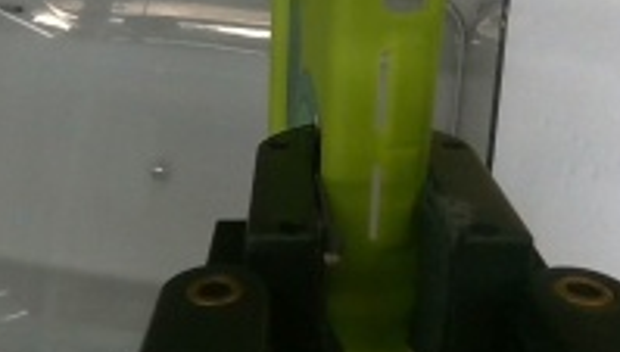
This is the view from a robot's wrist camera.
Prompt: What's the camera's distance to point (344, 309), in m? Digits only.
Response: 0.092

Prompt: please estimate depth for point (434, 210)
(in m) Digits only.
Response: 0.084

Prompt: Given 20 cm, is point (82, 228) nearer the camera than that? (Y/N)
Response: N

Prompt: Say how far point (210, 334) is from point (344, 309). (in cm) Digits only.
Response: 2.9

